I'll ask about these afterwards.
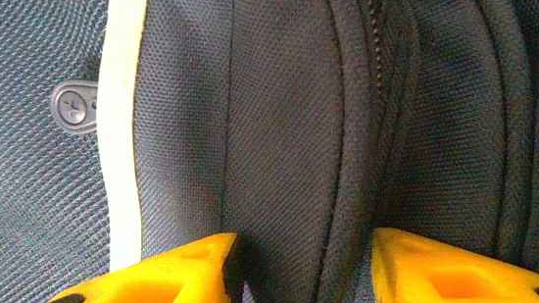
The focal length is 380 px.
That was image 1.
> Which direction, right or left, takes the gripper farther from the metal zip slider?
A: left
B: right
B
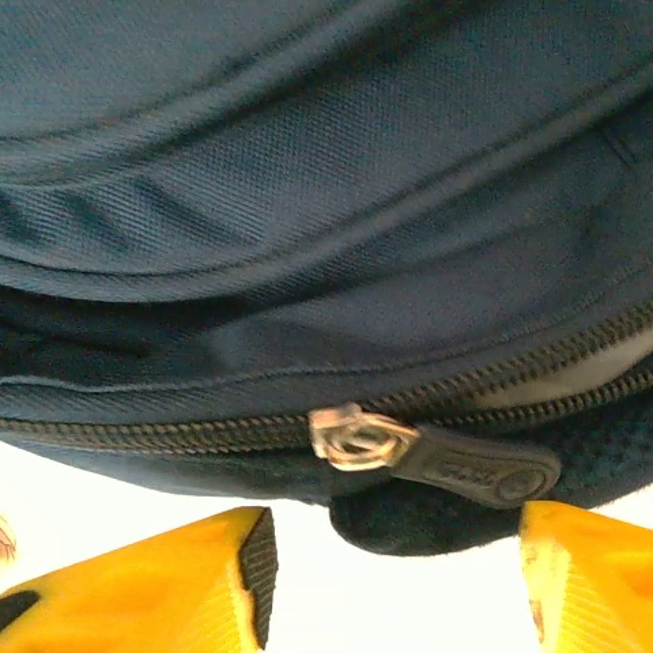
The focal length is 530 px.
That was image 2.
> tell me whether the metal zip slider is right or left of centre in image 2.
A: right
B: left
A
